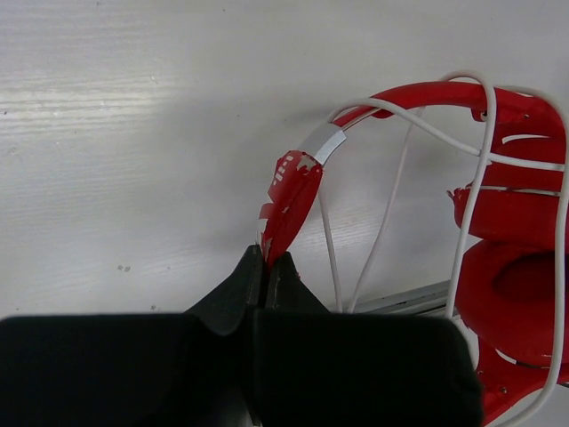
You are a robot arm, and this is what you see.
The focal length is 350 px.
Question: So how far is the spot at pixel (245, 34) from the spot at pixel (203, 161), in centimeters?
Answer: 9.5 cm.

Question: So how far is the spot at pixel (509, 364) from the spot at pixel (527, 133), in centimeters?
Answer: 12.0 cm.

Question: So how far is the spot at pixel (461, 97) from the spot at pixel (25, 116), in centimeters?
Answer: 24.7 cm.

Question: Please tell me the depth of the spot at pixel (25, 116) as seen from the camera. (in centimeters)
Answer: 21.8 cm.

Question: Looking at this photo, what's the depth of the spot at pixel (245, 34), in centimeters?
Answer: 24.6 cm.

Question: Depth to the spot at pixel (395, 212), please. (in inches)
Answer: 12.9 in.

